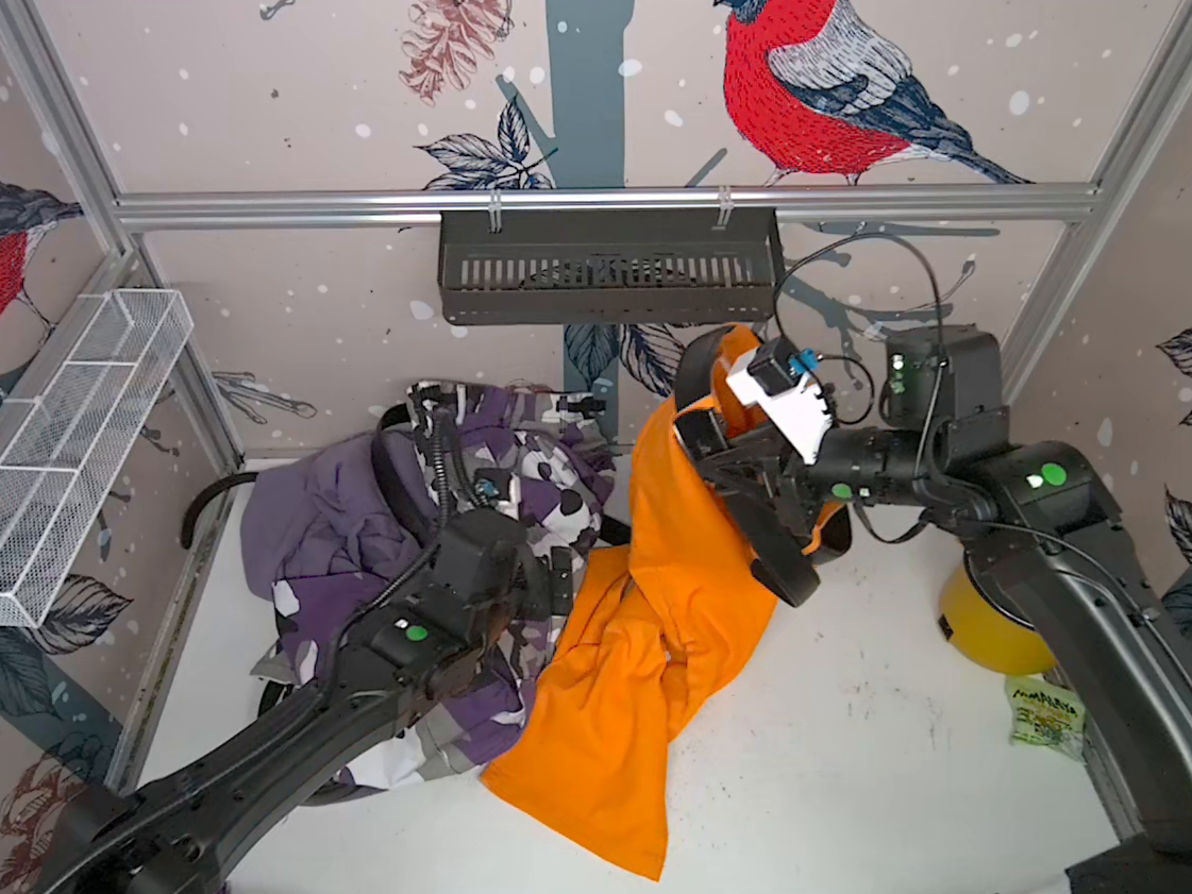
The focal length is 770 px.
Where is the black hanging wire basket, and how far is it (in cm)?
(498, 267), 95.9 cm
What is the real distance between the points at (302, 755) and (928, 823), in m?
0.708
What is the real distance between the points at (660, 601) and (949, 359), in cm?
54.7
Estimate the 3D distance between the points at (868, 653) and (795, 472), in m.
0.523
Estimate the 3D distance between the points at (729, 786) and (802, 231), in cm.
70.2
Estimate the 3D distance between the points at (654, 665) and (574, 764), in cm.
14.8
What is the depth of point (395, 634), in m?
0.582
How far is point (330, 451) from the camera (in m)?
1.215
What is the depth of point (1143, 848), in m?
0.467
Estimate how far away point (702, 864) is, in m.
0.837
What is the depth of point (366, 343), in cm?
112.8
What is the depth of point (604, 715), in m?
0.909
